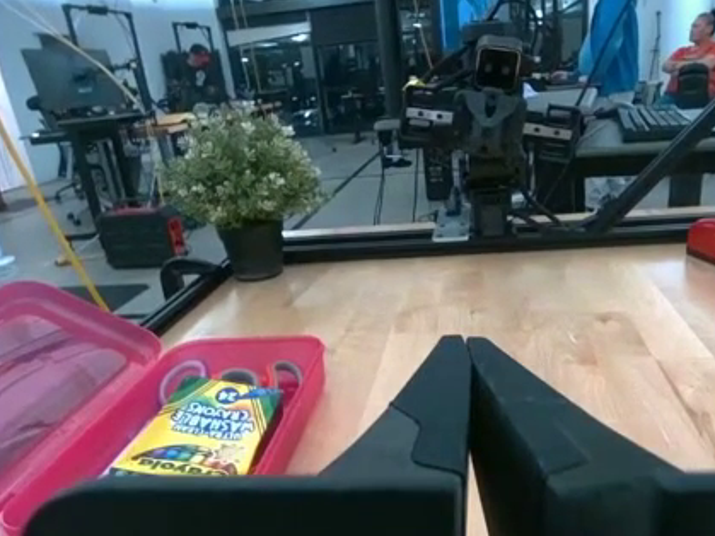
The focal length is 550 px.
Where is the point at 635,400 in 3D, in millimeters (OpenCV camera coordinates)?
(204, 97, 384)

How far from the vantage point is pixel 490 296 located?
1.960ft

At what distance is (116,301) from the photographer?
3173 millimetres

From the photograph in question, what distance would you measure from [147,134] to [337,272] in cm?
354.9

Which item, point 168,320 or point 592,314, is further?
point 168,320

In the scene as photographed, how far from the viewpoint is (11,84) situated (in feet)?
14.795

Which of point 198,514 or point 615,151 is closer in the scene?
point 198,514

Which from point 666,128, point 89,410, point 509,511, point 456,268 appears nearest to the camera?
point 509,511

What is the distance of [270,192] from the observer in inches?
25.62

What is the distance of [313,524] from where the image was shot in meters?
0.037

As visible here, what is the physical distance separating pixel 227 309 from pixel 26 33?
15.806 ft

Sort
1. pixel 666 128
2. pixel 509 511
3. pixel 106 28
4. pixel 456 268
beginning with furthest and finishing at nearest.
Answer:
pixel 106 28 → pixel 666 128 → pixel 456 268 → pixel 509 511

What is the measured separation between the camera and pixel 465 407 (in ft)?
0.244

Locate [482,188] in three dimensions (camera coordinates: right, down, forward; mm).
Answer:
(170, -107, 735)

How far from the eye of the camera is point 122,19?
4.370 meters

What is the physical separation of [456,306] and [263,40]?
4338 mm

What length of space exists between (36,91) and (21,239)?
45.56 inches

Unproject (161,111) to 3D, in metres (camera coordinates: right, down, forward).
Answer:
(-1.504, -1.212, 4.457)

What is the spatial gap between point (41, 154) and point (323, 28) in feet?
8.094

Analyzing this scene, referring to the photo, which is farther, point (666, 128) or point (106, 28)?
point (106, 28)

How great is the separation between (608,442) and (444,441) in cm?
1.9

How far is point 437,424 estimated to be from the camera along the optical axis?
7.0 cm

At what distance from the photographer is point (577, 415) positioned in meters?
0.070
